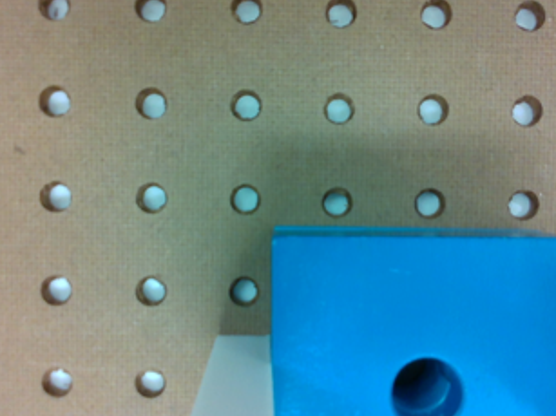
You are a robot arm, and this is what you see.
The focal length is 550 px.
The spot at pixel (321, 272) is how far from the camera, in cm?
10.9cm
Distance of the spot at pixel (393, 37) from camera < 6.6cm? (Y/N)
N
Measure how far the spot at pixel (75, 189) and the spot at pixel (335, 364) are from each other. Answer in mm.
82mm
